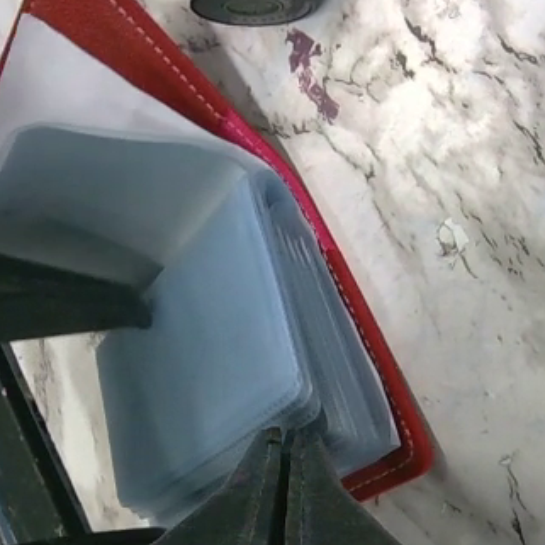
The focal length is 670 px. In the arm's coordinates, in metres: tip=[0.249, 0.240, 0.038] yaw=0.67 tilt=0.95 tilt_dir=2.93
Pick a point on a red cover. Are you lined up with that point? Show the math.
Red cover: pixel (84, 4)
Going straight down, the gripper lands at: (366, 419)
Error right in the picture ~ -0.094 m
Error up in the picture ~ 0.114 m
Picture right, in the arm's axes = (cos(yaw), sin(yaw)) = (cos(0.67), sin(0.67)) = (0.784, 0.621)
Picture up, in the arm's axes = (-sin(yaw), cos(yaw)) = (-0.621, 0.784)
Move = error right * picture right + error up * picture up = -0.094 * (0.784, 0.621) + 0.114 * (-0.621, 0.784) = (-0.144, 0.031) m
Target = tip + move = (0.249, 0.240) + (-0.144, 0.031) = (0.105, 0.271) m
Distance to move = sqrt((-0.144)**2 + 0.031**2) = 0.147 m
Lined up (within 0.02 m)? 0.147 >= 0.02, so no
